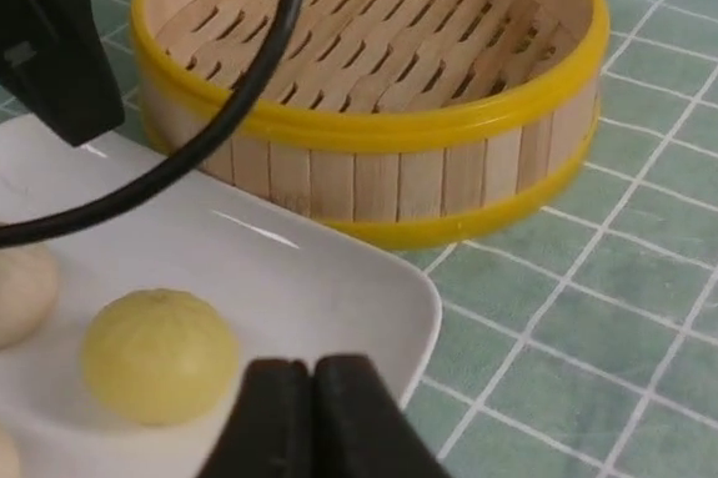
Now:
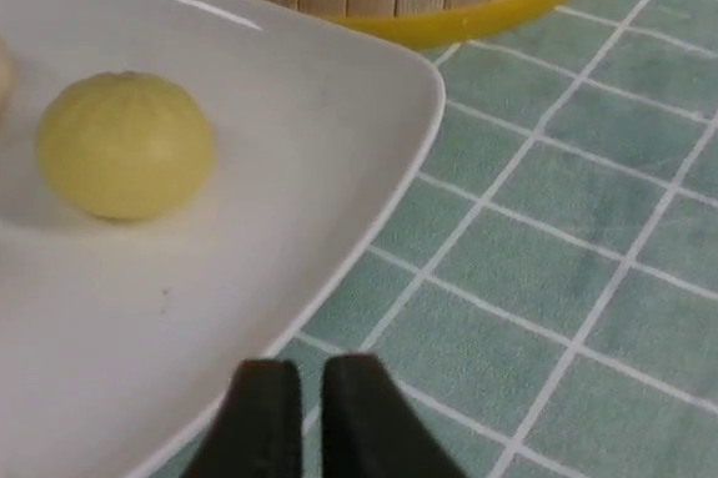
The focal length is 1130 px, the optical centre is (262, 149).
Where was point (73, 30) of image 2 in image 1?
[110, 232]
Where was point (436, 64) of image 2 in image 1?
[433, 271]
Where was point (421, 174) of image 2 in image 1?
[423, 378]
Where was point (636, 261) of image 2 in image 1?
[613, 468]
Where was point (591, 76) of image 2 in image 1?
[574, 279]
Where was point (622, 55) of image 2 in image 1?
[602, 258]
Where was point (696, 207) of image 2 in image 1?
[667, 414]
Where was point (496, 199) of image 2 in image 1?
[489, 402]
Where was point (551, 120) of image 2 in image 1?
[538, 324]
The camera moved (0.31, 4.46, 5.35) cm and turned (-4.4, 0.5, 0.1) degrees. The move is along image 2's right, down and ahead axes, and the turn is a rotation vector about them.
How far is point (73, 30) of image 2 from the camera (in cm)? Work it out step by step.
In image 1: (110, 232)
Lens distortion: small
Corrected for the turn = (110, 232) rotated by (4.4, -0.5, -0.1) degrees = (100, 145)
Shift in y = 145 - 30 = 115 px
Pixels from centre = 145 - 149 = -4 px
Depth = (focal length * move down - pixels from centre * move ahead) / shift = (1130 * 4.46 - (-4) * 5.35) / 115 = (5039.8 - (-21.4)) / 115 = 5061.2 / 115 = 44.0 cm
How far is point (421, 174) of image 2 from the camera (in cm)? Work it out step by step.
In image 1: (423, 378)
Lens distortion: small
Corrected for the turn = (423, 378) rotated by (4.4, -0.5, -0.1) degrees = (411, 288)
Shift in y = 288 - 174 = 114 px
Pixels from centre = 288 - 149 = 139 px
Depth = (focal length * move down - pixels from centre * move ahead) / shift = (1130 * 4.46 - 139 * 5.35) / 114 = (5039.8 - 743.65) / 114 = 4296.15 / 114 = 37.7 cm
